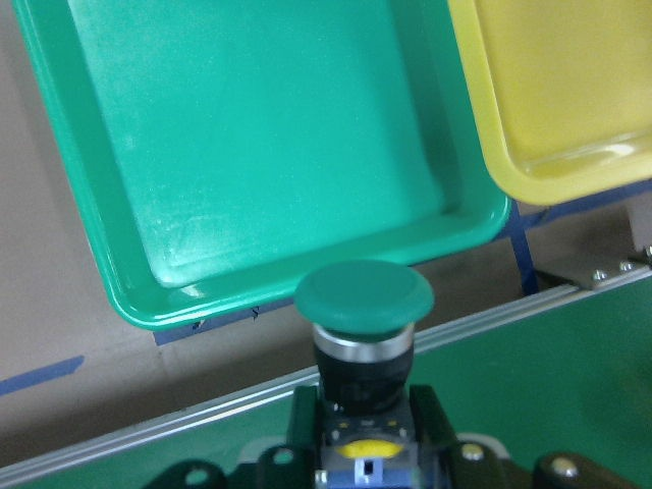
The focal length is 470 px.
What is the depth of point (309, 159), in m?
0.30
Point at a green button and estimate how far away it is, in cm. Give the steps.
Location: (361, 297)
Endpoints: (295, 298), (433, 298)
Span in pixels = 433 − 295 = 138 px
Actual span ≈ 4.1 cm
Distance from the camera = focal length × actual span ÷ span in pixels = 470 × 4.1 ÷ 138 = 14.0 cm
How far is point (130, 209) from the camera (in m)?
0.30
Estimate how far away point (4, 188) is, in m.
0.30
